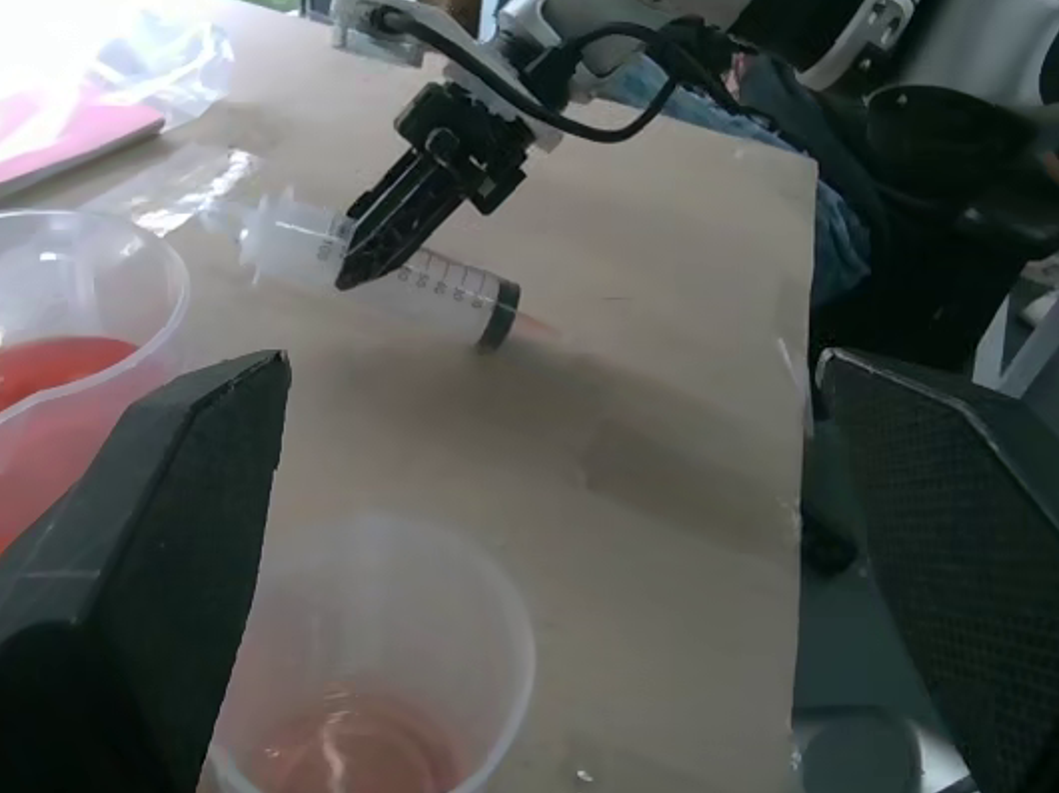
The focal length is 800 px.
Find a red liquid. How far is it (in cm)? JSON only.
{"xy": [360, 750], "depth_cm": 22.5}
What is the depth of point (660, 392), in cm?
37.1
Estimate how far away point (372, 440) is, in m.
0.32
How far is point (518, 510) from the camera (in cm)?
30.3
